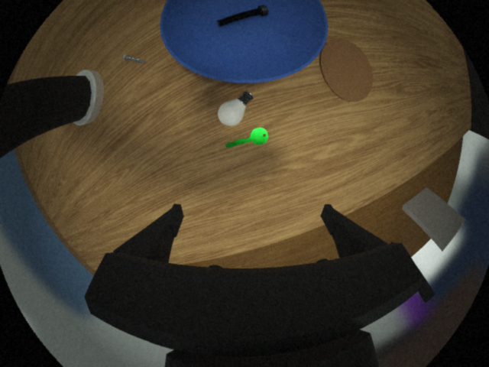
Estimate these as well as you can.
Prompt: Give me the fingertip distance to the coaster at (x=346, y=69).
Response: Close to 21.7 cm.

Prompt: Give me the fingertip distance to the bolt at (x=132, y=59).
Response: Close to 23.6 cm.

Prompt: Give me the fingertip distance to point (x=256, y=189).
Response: Close to 12.9 cm.

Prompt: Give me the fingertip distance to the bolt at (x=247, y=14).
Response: Close to 20.7 cm.

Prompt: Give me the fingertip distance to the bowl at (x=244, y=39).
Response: Close to 18.7 cm.

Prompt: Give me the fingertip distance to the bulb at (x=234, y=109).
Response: Close to 10.9 cm.

